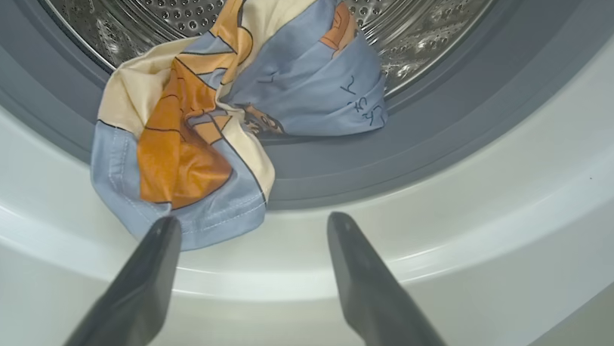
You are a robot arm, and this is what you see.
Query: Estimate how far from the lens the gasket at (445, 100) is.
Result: ~0.228 m
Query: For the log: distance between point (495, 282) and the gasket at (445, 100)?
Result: ~0.146 m
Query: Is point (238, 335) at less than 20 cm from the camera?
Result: No
